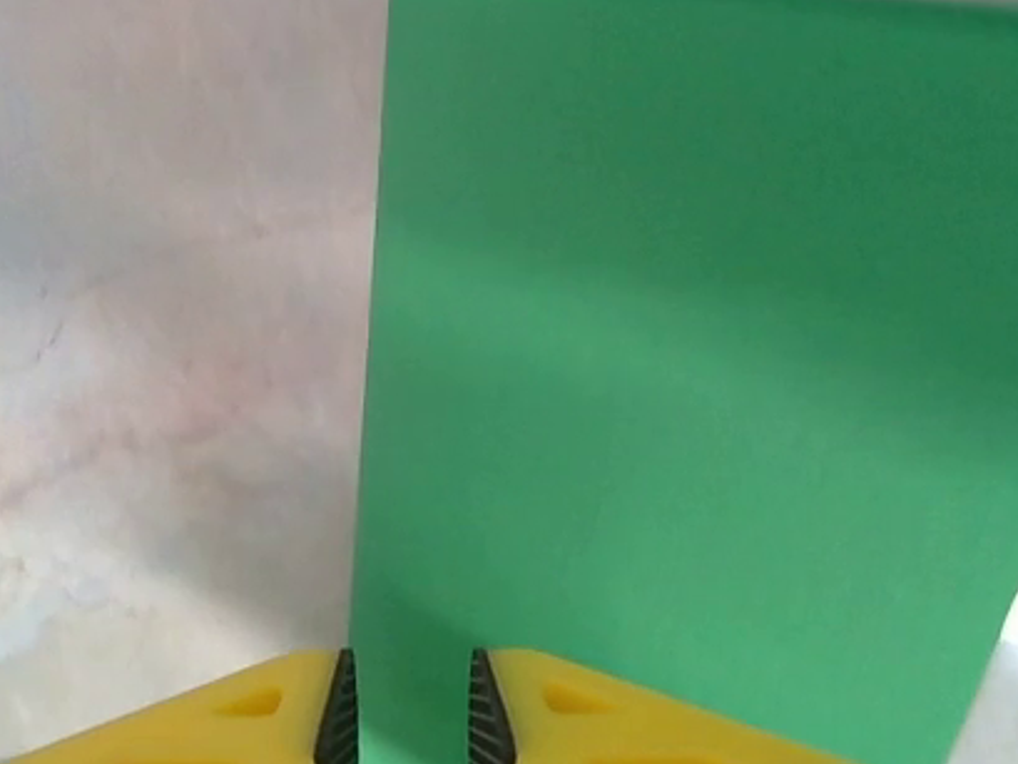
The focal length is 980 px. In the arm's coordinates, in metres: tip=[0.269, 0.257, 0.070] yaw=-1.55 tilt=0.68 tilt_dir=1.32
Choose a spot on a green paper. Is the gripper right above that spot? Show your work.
Green paper: pixel (765, 277)
Spot straight below the gripper: (676, 475)
Offset right in the image: about 0.011 m
Offset up in the image: about 0.031 m
Image right, in the arm's axes = (cos(yaw), sin(yaw)) = (cos(-1.55), sin(-1.55)) = (0.021, -1.000)
Image up, in the arm's axes = (-sin(yaw), cos(yaw)) = (1.000, 0.021)
Move = offset right * image right + offset up * image up = 0.011 * (0.021, -1.000) + 0.031 * (1.000, 0.021) = (0.031, -0.010) m
Goal = tip + move = (0.269, 0.257) + (0.031, -0.010) = (0.300, 0.247) m
Length of the move = sqrt(0.031^2 + (-0.010)^2) = 0.033 m
Lined up (within 0.02 m)? 0.033 >= 0.02, so no
